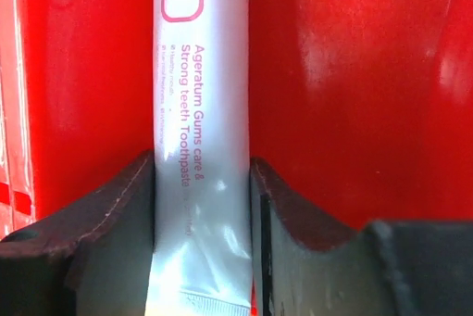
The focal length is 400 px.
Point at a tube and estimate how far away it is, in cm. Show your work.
Position in the image: (200, 272)
Endpoints: (154, 108), (247, 110)
Apparent span = sqrt((247 - 154)**2 + (110 - 108)**2) = 93 px
True span ~ 2.9 cm
Distance from the camera = focal length * true span / apparent span = 400 * 2.9 / 93 = 12.5 cm
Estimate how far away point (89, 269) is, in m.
0.07
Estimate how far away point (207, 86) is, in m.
0.12
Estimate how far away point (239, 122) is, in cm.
12.3
